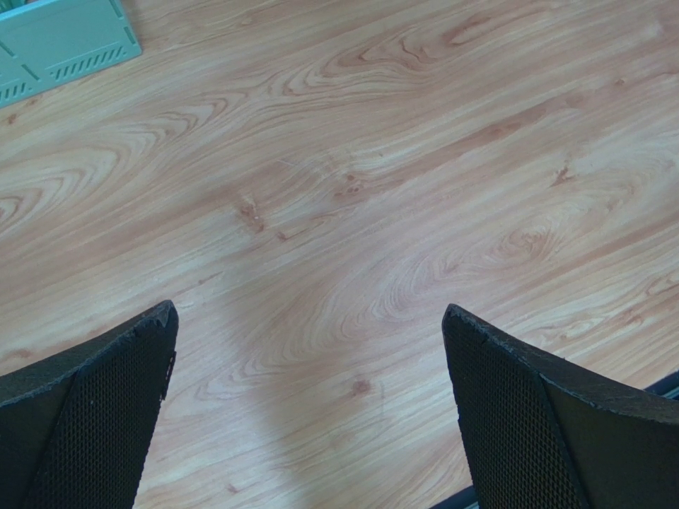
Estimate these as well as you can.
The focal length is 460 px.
A string stretched from point 669,409 to point 343,240 would measure 325 millimetres.
A string stretched from point 84,101 to point 469,112 would measure 334 millimetres.
A string stretched from point 67,33 to point 298,262 would measure 241 millimetres.
The distance between the lens and point 572,369 is 97 millimetres.
Seen from the camera, point 343,240 lies at a depth of 392 millimetres.
